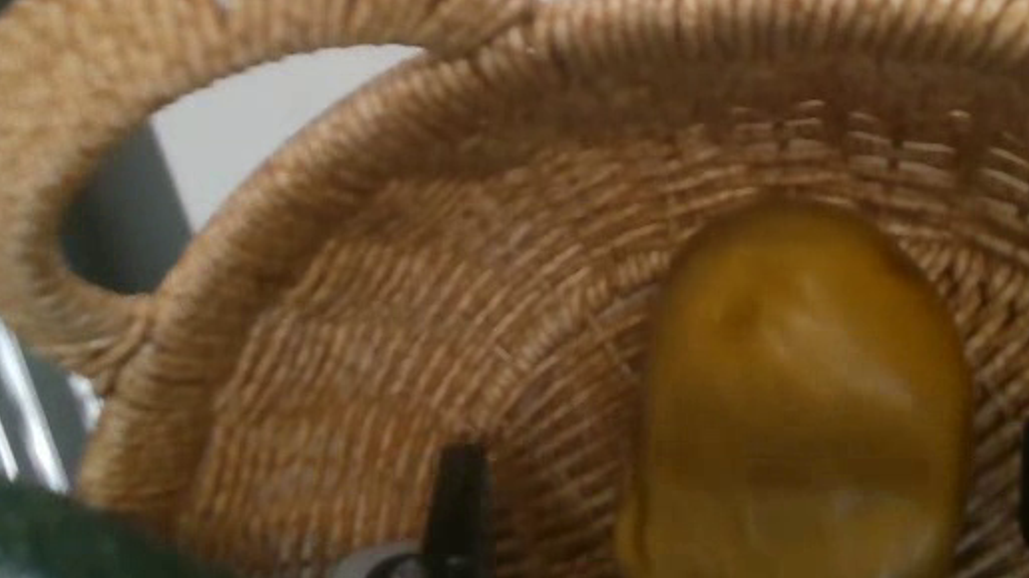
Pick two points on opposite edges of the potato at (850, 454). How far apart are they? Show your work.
True size: about 5.4 cm
Edges: (643, 418), (968, 476)
Apparent size = sqrt((968 - 643)^2 + (476 - 418)^2) = 330 px
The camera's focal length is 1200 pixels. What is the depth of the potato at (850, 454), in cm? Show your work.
Depth = focal length * true size / apparent size = 1200 * 5.4 / 330 = 19.6 cm
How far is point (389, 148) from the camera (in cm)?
20.1
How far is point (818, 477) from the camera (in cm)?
19.6
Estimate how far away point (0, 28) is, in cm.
15.9
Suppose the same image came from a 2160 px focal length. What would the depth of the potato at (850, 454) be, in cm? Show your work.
Depth = focal length * true size / apparent size = 2160 * 5.4 / 330 = 35.3 cm
